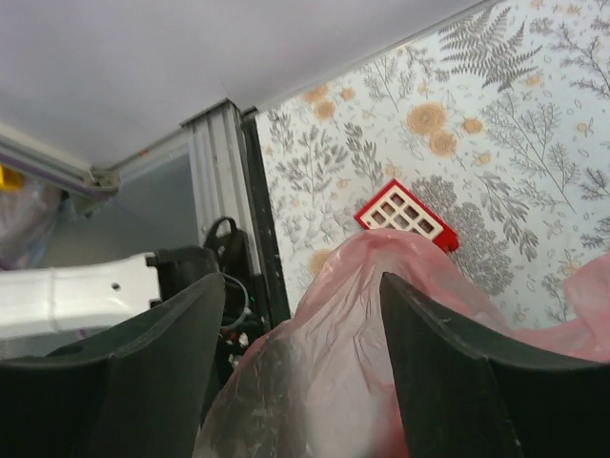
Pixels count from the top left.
> How far does point (12, 203) lie from the point of view of this shot (centimetres)? Return JSON.
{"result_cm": 62.2}
> which one is more distant point (11, 234) or point (317, 140)
Return JSON.
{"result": "point (11, 234)"}
> Which is closer: point (498, 361), point (520, 160)? Return JSON.
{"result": "point (498, 361)"}
> Estimate how far from the lens point (464, 24) is. [centimetres] Return JSON.
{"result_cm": 47.7}
